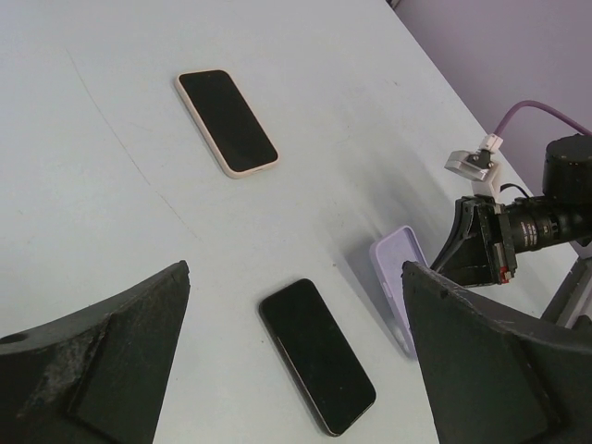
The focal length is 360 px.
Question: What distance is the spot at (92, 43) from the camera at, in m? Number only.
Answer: 0.403

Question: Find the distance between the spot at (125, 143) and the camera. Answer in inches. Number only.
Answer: 14.6

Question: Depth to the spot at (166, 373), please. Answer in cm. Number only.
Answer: 12.5

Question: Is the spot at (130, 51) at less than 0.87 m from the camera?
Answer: yep

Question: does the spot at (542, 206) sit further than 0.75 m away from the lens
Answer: nope

